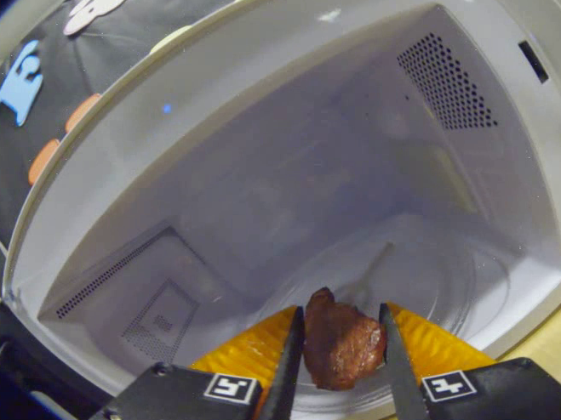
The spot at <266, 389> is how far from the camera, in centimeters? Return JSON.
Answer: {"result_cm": 6.7}
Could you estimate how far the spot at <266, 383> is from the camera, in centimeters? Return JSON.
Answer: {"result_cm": 7.1}
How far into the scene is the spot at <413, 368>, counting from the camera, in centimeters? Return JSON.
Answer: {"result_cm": 6.8}
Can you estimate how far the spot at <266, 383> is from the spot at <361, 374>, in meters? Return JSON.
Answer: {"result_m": 0.048}
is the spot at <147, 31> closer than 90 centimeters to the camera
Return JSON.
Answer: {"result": true}
